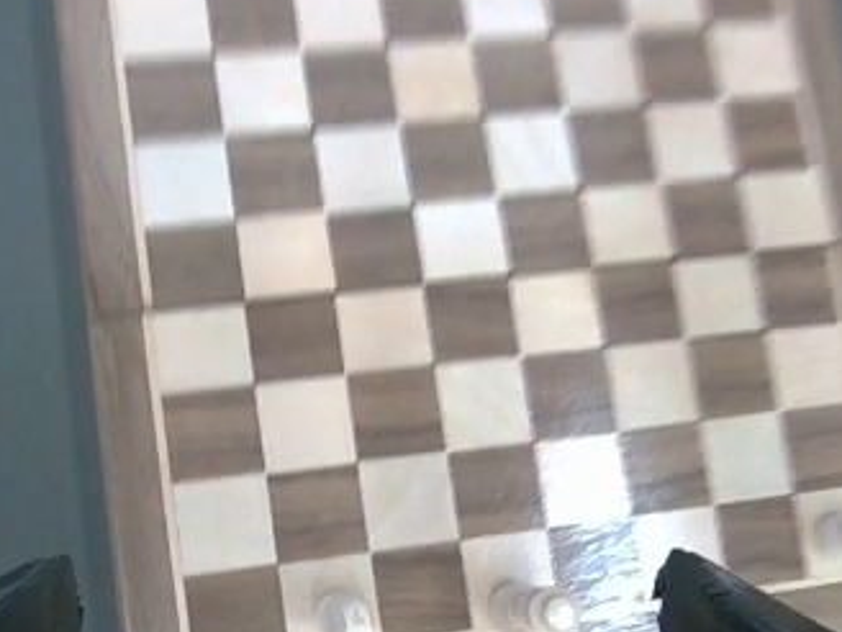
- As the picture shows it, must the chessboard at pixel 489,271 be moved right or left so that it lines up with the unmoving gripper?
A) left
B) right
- A) left
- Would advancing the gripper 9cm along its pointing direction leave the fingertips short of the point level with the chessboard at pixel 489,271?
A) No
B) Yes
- B) Yes
